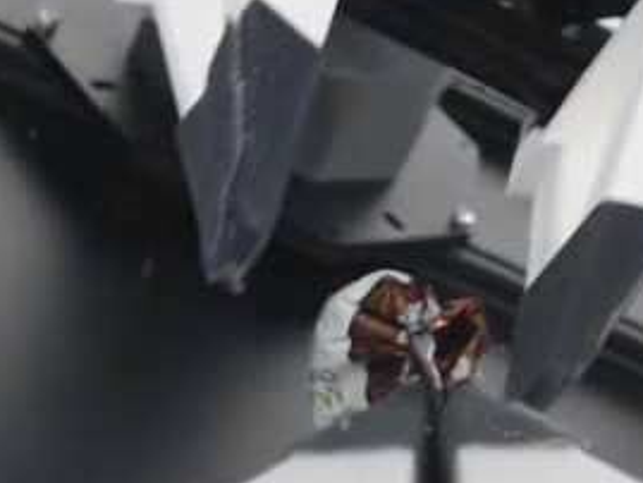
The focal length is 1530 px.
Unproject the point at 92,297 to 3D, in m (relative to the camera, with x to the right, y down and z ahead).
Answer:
(-0.078, 0.020, 0.532)

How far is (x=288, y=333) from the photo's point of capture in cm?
56.5

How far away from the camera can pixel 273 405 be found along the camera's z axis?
526 mm

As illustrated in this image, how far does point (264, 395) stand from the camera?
527 mm

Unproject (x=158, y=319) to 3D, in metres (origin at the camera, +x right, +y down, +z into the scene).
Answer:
(-0.056, 0.027, 0.539)

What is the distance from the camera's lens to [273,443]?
50.9 centimetres

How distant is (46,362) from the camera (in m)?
0.495

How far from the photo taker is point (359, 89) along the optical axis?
58.9 cm

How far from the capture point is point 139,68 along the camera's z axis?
0.619m

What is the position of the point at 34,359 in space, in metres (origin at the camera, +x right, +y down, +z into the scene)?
(-0.091, 0.038, 0.494)

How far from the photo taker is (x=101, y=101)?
1.952 feet

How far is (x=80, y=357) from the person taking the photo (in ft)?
1.655

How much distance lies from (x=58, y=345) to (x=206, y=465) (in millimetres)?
64
